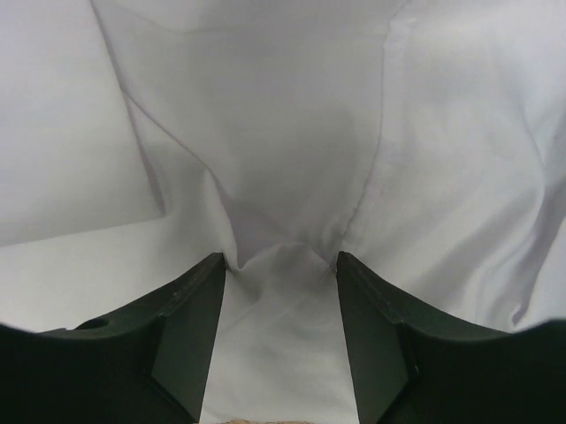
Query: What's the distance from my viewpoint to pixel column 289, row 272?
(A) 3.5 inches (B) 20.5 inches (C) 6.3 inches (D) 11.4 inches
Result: (C)
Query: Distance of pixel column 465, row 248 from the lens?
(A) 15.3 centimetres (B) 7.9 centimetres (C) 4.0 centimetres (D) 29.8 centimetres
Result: (A)
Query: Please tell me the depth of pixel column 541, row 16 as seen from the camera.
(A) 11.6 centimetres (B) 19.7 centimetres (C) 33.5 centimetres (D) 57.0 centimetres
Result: (A)
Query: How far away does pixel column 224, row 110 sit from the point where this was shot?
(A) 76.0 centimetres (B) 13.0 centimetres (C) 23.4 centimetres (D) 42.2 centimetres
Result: (B)
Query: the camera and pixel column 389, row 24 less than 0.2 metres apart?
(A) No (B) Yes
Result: (B)
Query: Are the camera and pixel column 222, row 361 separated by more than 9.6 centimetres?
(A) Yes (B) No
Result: (A)
